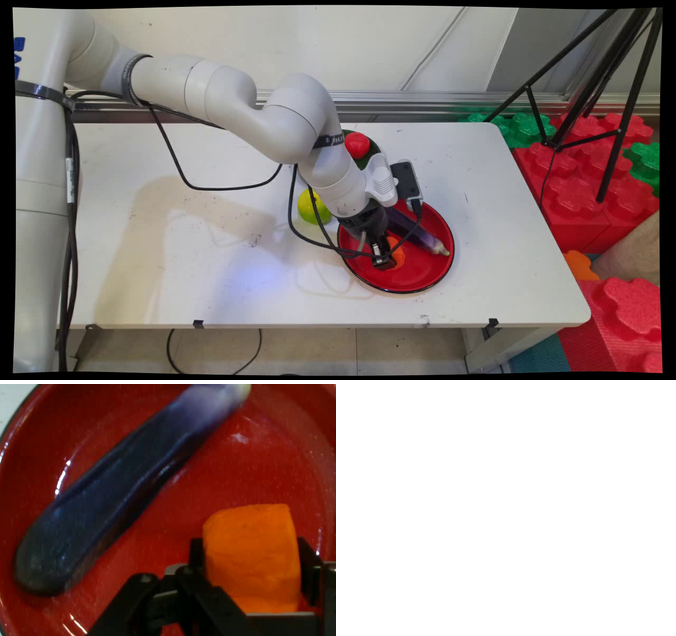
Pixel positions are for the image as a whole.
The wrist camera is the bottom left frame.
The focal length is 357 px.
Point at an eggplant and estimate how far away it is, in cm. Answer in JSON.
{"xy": [134, 481], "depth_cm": 21.0}
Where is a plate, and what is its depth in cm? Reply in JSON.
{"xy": [311, 457], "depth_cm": 23.8}
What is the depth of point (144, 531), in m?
0.239
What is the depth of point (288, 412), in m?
0.236
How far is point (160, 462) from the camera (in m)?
0.212
